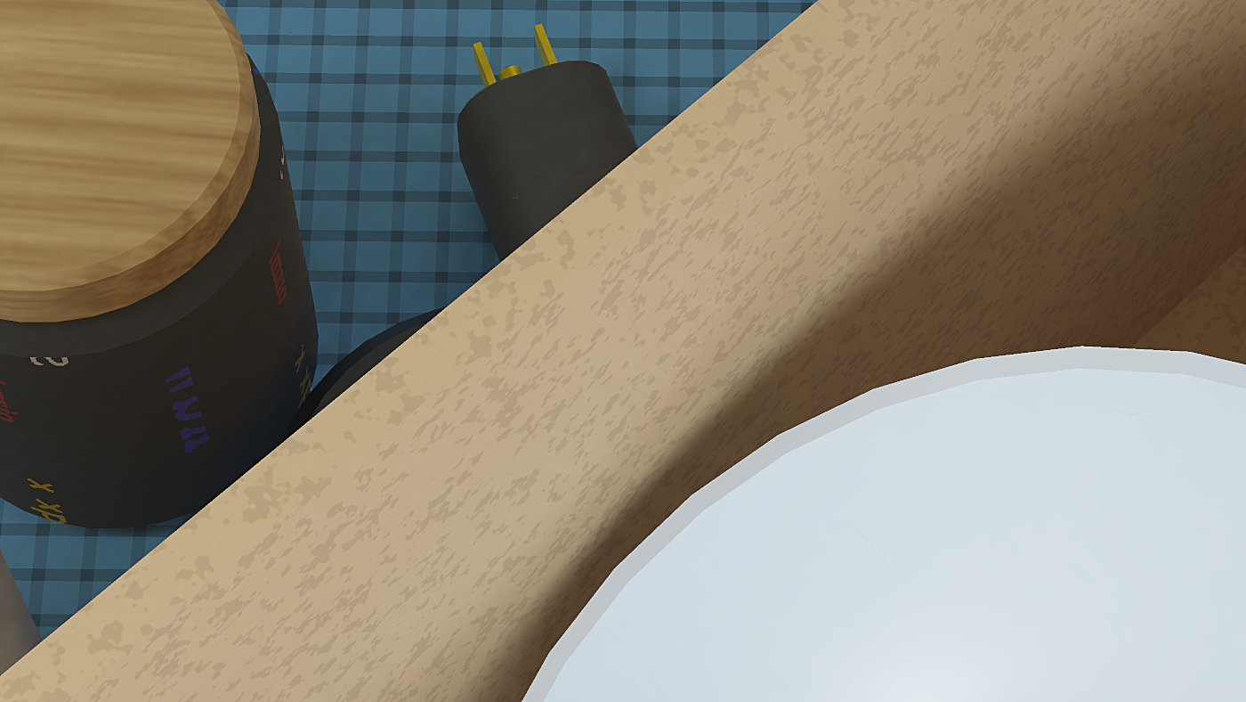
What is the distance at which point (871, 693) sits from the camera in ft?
1.37

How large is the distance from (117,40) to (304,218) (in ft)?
0.33

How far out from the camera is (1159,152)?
19.55 inches

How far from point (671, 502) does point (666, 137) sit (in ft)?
0.30

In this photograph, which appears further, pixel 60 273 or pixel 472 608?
pixel 60 273

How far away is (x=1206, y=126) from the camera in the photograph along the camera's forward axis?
1.665 ft

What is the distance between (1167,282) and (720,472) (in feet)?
0.52

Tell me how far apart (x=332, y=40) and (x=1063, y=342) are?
172 millimetres

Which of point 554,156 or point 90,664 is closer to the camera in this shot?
point 90,664

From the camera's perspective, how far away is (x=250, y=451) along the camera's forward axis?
1.829ft

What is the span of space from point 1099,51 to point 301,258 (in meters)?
0.17

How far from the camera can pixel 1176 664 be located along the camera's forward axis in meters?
0.41

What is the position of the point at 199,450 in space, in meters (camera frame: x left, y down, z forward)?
(0.077, 0.018, 0.543)

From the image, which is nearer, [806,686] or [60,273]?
[806,686]

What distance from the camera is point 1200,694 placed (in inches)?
15.95

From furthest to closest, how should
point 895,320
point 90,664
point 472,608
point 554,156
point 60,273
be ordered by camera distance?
point 554,156 > point 60,273 > point 895,320 > point 472,608 > point 90,664

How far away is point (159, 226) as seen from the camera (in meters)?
0.49

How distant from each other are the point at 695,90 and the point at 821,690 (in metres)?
0.22

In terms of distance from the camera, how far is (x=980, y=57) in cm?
39.5

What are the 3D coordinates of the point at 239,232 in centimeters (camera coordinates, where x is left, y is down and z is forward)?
(6.5, -2.0, 50.5)

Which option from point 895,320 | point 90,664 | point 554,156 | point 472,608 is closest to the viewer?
point 90,664

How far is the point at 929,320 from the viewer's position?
0.46 metres

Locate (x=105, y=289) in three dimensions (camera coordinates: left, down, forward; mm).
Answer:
(84, -10, 487)
